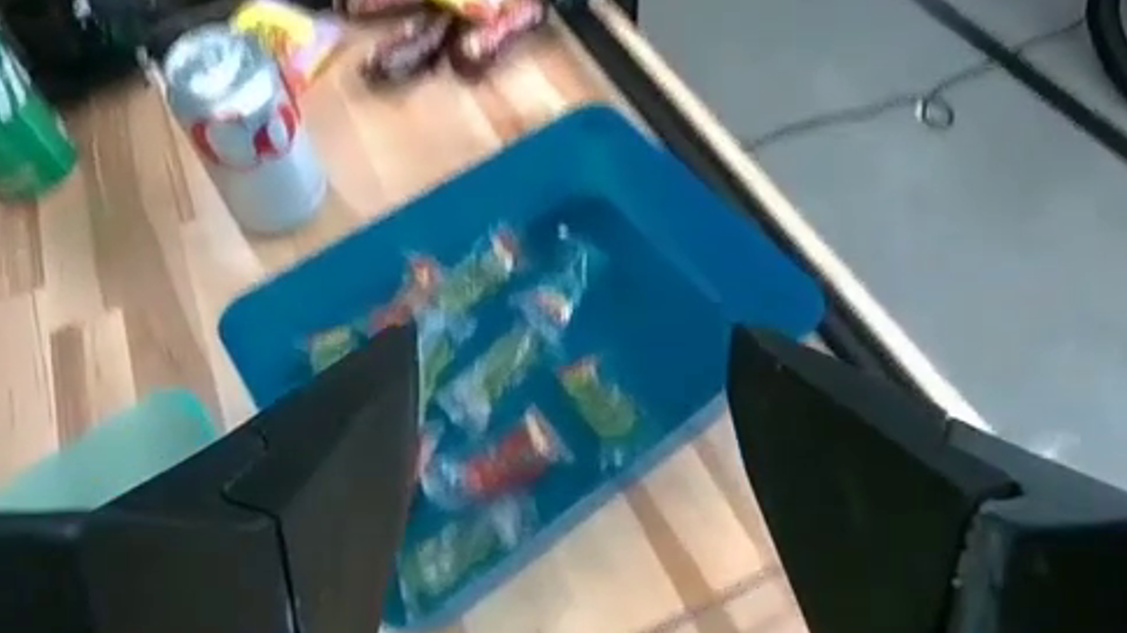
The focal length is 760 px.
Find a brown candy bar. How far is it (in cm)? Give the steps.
Position in the image: (408, 50)
Opposite edges: (374, 80), (450, 15)
Apparent size = √((450 − 374)² + (80 − 15)²) = 100 px
True size ≈ 7.8 cm
Distance from the camera = focal length × true size / apparent size = 760 × 7.8 / 100 = 59.3 cm
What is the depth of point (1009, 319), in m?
1.367
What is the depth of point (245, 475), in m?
0.063
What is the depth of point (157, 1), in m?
0.620
